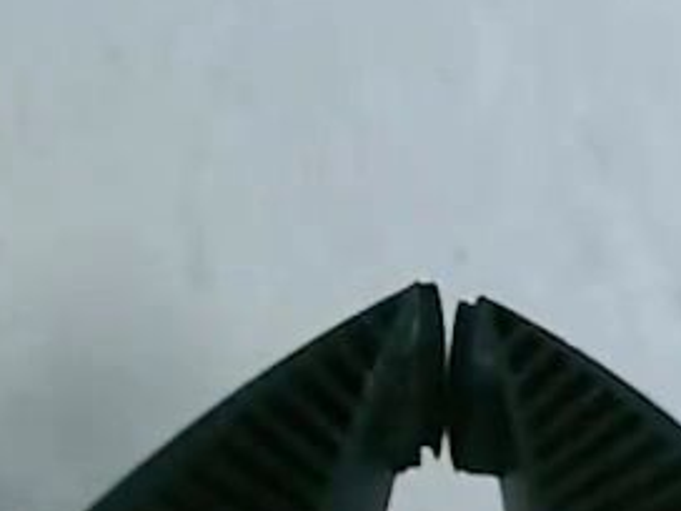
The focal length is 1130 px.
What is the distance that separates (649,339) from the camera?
21.6cm

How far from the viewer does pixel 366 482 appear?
11.3 cm

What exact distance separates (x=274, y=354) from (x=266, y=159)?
4.2 cm

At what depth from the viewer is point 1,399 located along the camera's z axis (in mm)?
232

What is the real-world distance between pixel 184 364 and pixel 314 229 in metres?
0.036

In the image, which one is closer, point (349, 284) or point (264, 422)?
point (264, 422)

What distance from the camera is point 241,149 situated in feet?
0.793

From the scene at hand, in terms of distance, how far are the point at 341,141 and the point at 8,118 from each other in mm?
70

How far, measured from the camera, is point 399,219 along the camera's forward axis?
0.760 feet

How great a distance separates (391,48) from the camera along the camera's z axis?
0.801 feet

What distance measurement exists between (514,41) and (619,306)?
6.3cm

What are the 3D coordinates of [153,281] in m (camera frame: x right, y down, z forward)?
(-0.037, 0.005, 0.235)

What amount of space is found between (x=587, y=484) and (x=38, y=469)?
148mm

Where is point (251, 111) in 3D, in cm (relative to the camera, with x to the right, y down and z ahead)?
(-1.9, -3.1, 24.4)

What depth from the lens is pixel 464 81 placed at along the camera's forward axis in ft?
0.785

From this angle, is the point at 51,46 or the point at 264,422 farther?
the point at 51,46

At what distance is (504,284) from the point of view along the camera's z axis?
0.224m

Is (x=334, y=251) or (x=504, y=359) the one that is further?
(x=334, y=251)

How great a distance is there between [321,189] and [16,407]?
2.80 inches

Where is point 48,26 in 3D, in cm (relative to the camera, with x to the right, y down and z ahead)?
(-6.3, -5.0, 25.7)

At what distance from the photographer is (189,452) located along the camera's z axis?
0.361 feet
